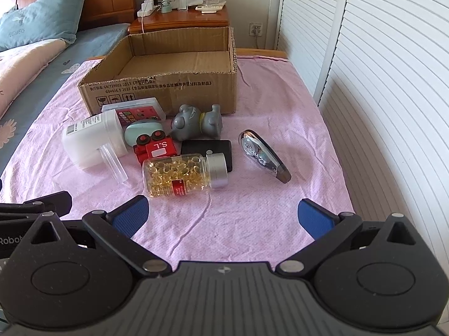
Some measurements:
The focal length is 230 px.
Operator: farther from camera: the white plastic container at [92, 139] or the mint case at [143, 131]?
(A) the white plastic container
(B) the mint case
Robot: B
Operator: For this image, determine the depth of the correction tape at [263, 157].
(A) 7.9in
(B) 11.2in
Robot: B
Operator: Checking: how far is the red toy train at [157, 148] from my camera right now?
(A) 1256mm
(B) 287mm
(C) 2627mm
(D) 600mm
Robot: B
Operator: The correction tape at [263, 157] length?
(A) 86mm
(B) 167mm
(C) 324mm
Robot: A
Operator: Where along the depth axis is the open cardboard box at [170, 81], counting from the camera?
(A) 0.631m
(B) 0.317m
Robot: B
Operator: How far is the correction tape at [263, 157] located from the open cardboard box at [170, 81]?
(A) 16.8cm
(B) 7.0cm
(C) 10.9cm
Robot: A
